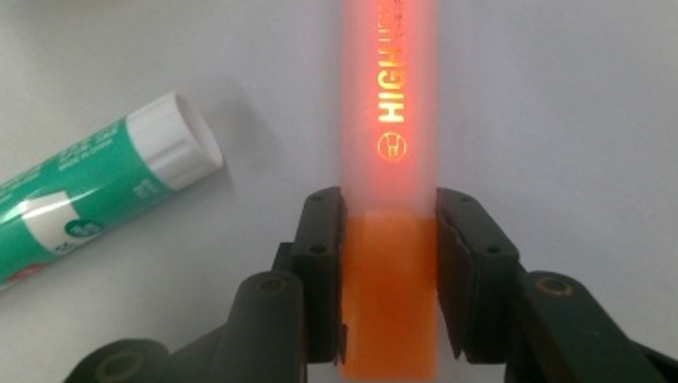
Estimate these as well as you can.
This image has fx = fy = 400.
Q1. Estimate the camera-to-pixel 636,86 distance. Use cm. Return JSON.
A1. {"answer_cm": 12.1}

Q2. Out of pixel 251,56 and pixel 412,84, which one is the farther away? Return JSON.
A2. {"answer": "pixel 251,56"}

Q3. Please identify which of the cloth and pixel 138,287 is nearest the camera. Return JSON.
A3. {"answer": null}

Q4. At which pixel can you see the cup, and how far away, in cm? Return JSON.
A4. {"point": null, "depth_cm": null}

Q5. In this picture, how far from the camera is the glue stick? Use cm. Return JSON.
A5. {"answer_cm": 10.7}

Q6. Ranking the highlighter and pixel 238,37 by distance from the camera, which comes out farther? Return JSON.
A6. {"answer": "pixel 238,37"}

